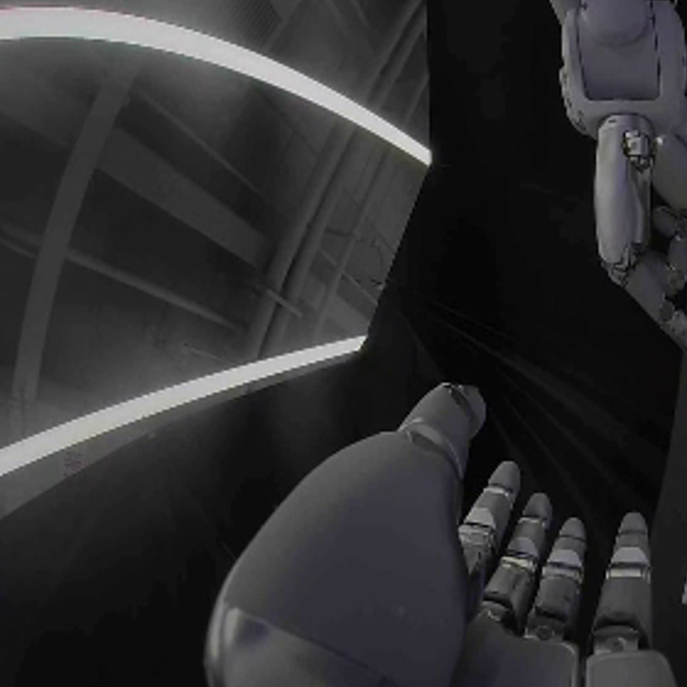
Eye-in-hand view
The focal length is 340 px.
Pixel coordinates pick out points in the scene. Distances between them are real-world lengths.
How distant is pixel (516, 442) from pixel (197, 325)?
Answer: approximately 2.28 m
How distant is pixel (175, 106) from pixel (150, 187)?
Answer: approximately 0.47 m
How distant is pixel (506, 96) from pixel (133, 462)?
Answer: approximately 1.64 m
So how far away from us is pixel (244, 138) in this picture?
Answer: approximately 2.33 m
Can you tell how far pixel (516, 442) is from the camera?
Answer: approximately 0.85 m
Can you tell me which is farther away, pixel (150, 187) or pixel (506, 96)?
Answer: pixel (150, 187)
